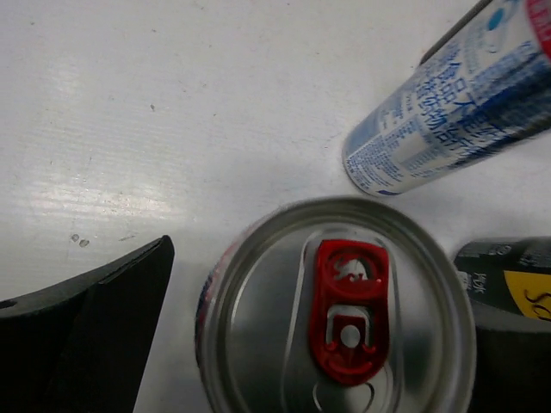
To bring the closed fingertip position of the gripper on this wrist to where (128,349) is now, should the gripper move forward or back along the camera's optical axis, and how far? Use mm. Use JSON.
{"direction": "back", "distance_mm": 43}

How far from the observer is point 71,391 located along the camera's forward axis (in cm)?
7.7

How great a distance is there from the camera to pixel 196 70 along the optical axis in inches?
8.07

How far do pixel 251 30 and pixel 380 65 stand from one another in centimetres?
9.4

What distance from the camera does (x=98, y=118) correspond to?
0.186 metres

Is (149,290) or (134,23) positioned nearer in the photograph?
(149,290)

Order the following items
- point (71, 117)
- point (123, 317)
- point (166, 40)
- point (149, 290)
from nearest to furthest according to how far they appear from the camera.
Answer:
point (123, 317) → point (149, 290) → point (71, 117) → point (166, 40)

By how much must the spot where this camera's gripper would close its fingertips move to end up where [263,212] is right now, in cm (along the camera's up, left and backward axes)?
(1.6, 0.0, -4.8)

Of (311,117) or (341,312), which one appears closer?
(341,312)

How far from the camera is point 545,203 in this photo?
25.2 cm

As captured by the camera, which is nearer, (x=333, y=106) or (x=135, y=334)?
(x=135, y=334)

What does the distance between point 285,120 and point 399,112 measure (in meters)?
0.078

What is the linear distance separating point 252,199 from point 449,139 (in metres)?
0.106

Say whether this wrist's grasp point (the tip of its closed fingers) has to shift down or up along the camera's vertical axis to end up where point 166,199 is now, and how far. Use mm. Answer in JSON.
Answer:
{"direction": "up", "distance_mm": 23}

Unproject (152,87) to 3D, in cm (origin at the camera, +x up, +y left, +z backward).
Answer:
(7.1, 7.1, -19.6)

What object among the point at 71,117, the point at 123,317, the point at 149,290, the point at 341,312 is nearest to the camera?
the point at 341,312

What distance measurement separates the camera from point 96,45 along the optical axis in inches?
7.61

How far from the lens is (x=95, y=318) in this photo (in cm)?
8.6

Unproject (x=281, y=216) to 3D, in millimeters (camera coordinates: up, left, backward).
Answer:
(-2, -2, -78)

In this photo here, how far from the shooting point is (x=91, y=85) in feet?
0.617

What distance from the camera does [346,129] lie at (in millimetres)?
222

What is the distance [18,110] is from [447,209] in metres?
0.265

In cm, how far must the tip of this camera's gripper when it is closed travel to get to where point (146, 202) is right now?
7.5

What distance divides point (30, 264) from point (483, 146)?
0.212 metres

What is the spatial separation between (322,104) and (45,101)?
0.162 metres

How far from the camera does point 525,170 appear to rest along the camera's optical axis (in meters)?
0.253

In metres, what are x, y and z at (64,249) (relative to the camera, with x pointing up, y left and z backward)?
(-0.020, 0.106, -0.169)
